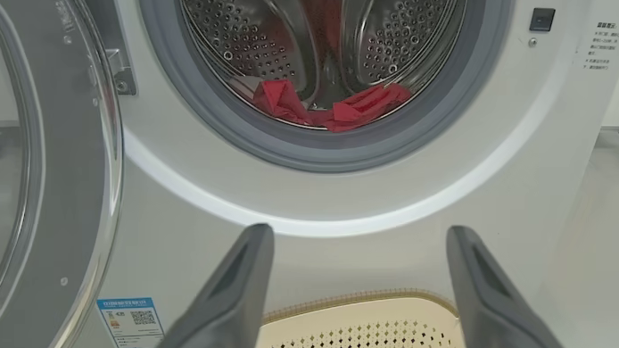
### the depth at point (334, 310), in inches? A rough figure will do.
21

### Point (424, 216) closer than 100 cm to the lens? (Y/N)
Y

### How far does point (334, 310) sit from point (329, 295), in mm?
19

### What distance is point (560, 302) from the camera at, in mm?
722

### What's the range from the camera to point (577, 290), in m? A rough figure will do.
0.74

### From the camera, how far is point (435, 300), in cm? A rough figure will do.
49

